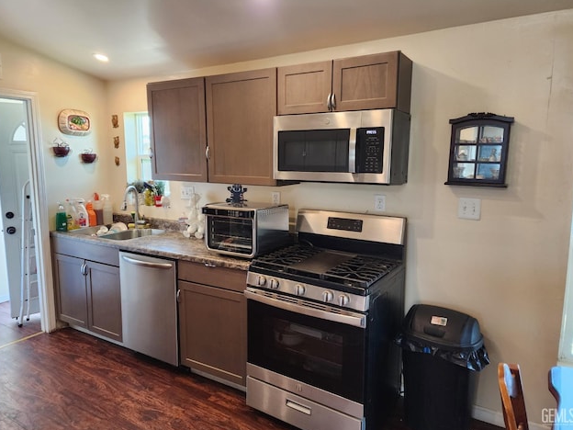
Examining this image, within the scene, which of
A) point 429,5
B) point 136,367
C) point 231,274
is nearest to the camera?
point 429,5

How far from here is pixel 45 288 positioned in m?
3.24

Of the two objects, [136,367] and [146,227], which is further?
[146,227]

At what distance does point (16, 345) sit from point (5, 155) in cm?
172

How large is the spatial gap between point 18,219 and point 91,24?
82.4 inches

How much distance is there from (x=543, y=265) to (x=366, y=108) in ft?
4.09

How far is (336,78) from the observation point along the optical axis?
2.08 m

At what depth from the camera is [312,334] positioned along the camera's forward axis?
197 cm

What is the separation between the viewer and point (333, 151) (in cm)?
210

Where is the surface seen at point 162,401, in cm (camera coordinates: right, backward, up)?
(-79, -234, -118)

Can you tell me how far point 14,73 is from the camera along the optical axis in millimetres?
2906

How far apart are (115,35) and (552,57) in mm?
2674

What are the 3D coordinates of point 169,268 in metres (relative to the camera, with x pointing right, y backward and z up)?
(-0.80, -2.53, -0.37)

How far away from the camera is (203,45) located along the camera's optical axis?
2.60 m

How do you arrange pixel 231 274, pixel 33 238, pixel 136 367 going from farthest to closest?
pixel 33 238 > pixel 136 367 > pixel 231 274

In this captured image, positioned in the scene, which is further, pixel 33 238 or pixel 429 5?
pixel 33 238

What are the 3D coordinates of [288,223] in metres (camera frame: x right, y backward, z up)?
(0.02, -2.66, -0.06)

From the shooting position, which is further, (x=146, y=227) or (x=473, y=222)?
(x=146, y=227)

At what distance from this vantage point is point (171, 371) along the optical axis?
268 centimetres

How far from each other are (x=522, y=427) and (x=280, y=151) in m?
1.73

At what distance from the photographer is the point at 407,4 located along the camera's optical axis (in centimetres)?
188

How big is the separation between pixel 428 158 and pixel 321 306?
1.08 metres

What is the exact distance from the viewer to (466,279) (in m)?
2.16
